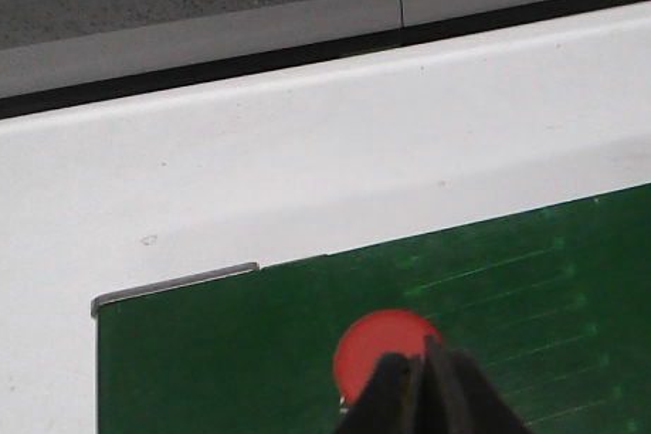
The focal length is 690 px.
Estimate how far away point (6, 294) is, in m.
0.405
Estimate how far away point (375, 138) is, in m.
0.446
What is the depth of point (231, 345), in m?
0.314
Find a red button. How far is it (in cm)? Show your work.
Pixel: (382, 332)
Opposite edges: (334, 376), (419, 316)
Span in the image = sqrt((419 - 334)**2 + (376 - 316)**2) = 104 px
True span ~ 4.4 cm
Distance = focal length * true span / span in the image = 690 * 4.4 / 104 = 29.2 cm
